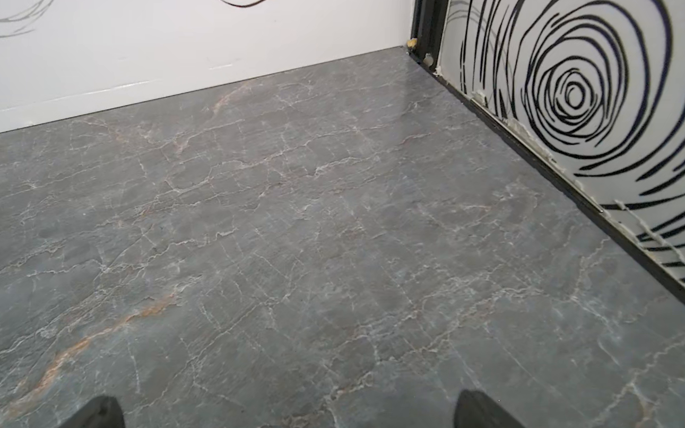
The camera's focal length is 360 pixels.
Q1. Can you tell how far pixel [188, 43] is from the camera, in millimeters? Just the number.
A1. 397

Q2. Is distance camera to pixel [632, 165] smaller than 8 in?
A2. nope

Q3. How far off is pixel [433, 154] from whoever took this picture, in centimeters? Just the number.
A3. 30.6

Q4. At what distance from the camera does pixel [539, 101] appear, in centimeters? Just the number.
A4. 36.1

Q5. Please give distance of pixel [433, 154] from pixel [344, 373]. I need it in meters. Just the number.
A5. 0.186

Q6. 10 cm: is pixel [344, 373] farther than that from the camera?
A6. yep

